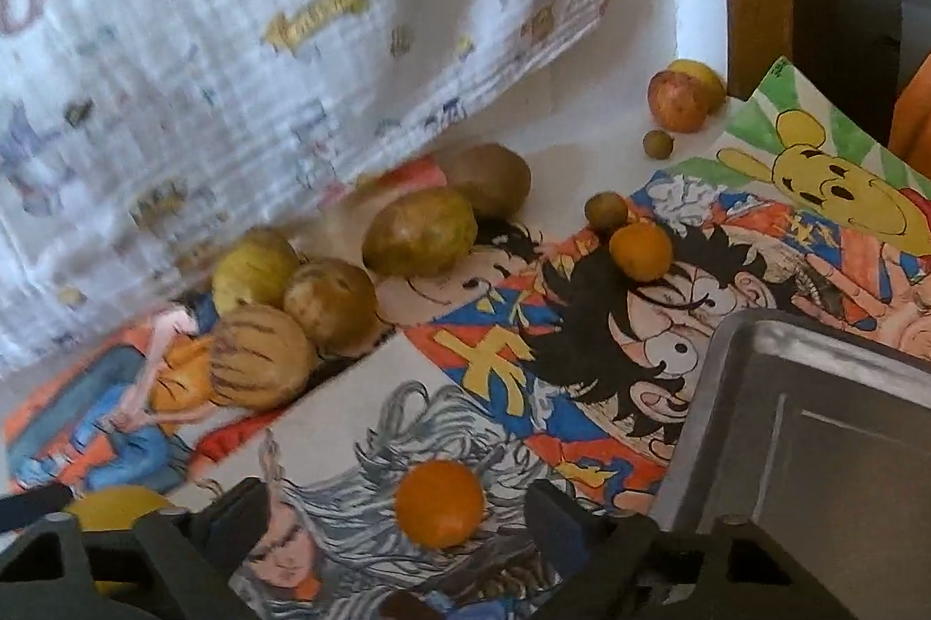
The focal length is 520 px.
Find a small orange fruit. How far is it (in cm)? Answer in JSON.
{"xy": [440, 502], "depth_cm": 18.4}
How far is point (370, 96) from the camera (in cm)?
29.8
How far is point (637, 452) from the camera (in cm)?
20.2
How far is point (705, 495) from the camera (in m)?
0.175
